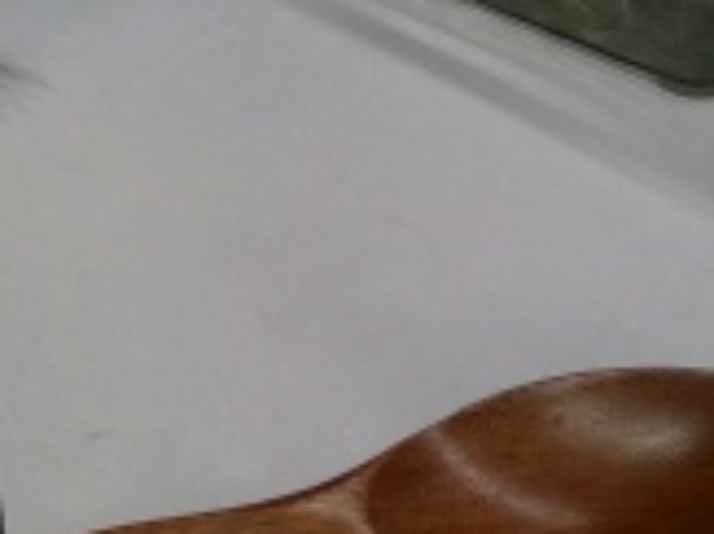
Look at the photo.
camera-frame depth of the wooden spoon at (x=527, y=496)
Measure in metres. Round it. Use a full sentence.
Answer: The z-distance from the camera to the wooden spoon at (x=527, y=496) is 0.14 m.
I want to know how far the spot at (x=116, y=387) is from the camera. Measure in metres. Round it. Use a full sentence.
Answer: The camera sees the spot at (x=116, y=387) at a depth of 0.19 m.
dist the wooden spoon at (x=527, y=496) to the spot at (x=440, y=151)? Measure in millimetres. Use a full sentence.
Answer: A string stretched from the wooden spoon at (x=527, y=496) to the spot at (x=440, y=151) would measure 103 mm.
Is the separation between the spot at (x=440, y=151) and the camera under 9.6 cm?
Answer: No.
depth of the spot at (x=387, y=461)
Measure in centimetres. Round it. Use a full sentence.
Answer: The range from the camera to the spot at (x=387, y=461) is 15 cm.
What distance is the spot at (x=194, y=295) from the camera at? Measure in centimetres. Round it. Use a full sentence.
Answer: The estimated depth of the spot at (x=194, y=295) from the camera is 20 cm.
